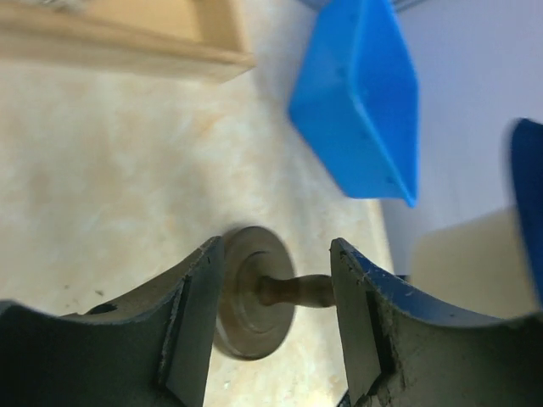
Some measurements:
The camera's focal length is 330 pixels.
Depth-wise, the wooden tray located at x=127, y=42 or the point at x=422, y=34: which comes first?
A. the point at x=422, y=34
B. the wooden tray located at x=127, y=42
B. the wooden tray located at x=127, y=42

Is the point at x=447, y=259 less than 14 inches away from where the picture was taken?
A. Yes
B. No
A. Yes

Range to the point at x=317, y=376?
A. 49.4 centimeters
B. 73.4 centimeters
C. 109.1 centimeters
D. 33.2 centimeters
A. 49.4 centimeters

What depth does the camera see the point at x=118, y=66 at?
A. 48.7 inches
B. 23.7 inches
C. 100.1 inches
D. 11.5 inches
D. 11.5 inches

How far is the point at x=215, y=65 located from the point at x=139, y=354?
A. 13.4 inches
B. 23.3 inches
A. 13.4 inches

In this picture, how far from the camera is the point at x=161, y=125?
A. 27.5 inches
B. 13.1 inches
B. 13.1 inches

